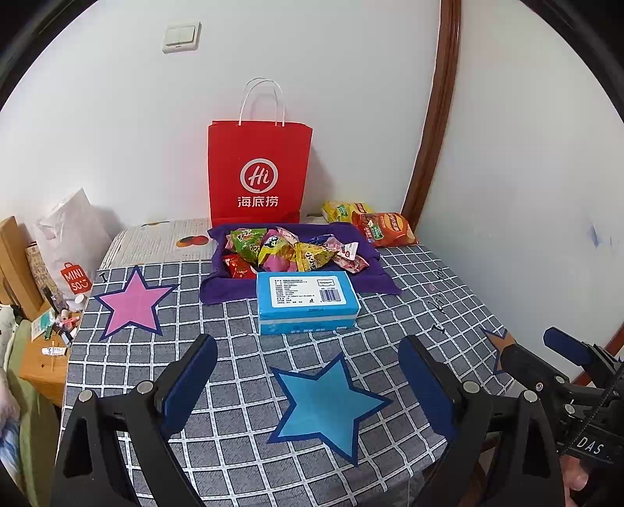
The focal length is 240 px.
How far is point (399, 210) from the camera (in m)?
0.880
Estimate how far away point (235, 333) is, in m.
0.360
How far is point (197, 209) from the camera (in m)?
0.614
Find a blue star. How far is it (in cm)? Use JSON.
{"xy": [328, 409], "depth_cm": 28.0}
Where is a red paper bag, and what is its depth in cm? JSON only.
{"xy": [256, 161], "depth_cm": 47.6}
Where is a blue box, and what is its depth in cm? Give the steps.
Location: (315, 300)
Edge pixels: (257, 303), (356, 297)
Size in pixels = sqrt((356 - 257)^2 + (303 - 297)^2) = 99 px
Physical size ≈ 15.6 cm
Depth = focal length * physical size / size in pixels = 240 * 15.6 / 99 = 37.8 cm
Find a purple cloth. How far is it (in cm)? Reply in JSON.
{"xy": [217, 288], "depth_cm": 39.6}
